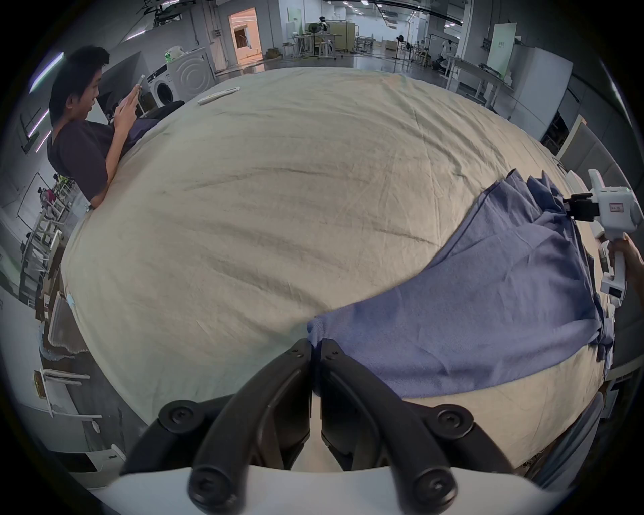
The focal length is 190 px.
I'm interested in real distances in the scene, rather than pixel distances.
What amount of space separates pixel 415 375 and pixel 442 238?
139 millimetres

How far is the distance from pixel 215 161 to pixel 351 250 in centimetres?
25.9

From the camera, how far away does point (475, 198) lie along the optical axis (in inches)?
8.00

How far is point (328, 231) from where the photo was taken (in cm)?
18.3

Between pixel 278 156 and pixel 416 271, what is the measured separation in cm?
23.0

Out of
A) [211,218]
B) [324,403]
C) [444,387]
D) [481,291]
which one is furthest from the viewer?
[211,218]

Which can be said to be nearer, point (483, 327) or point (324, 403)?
point (324, 403)

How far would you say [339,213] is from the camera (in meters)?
0.193

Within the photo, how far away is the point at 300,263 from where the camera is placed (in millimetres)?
170

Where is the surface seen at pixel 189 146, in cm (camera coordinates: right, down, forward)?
(-28.1, -23.8, 29.3)

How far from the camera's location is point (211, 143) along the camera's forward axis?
0.281 m

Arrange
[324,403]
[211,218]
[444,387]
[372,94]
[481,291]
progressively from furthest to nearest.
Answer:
[372,94] > [211,218] > [481,291] > [444,387] > [324,403]

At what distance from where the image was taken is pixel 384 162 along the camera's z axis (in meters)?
0.229

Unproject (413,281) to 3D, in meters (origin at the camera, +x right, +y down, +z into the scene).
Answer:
(0.083, 0.021, 0.159)

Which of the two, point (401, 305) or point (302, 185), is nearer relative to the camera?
point (401, 305)

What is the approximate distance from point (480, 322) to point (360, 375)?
0.511ft

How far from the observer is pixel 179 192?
0.225m

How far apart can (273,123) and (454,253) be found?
0.358 metres

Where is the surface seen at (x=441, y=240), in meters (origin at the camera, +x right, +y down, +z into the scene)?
(0.126, -0.019, 0.176)

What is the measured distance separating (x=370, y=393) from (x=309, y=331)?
9.1cm

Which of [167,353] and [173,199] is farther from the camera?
[173,199]

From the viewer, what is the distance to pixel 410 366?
0.128m

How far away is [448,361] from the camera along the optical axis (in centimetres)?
12.6
